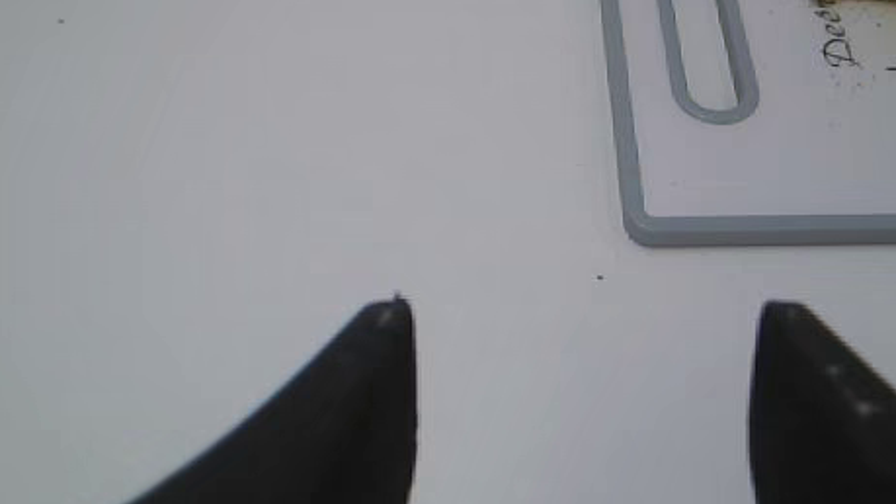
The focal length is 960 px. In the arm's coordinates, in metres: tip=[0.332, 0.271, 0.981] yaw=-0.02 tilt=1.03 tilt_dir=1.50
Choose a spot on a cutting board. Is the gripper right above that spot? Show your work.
Cutting board: pixel (861, 120)
Where the gripper would land: below the image
Error right in the image ≈ 0.148 m
Error up in the image ≈ 0.220 m
Image right, in the arm's axes = (cos(yaw), sin(yaw)) = (cos(-0.02), sin(-0.02)) = (1.000, -0.020)
Image up, in the arm's axes = (-sin(yaw), cos(yaw)) = (0.020, 1.000)
Move = error right × image right + error up × image up = 0.148 × (1.000, -0.020) + 0.220 × (0.020, 1.000) = (0.152, 0.217) m
Goal = tip + move = (0.332, 0.271) + (0.152, 0.217) = (0.484, 0.488) m
Distance to move = √(0.152² + 0.217²) = 0.265 m
Lined up (within 0.02 m)? 0.265 ≥ 0.02, so no
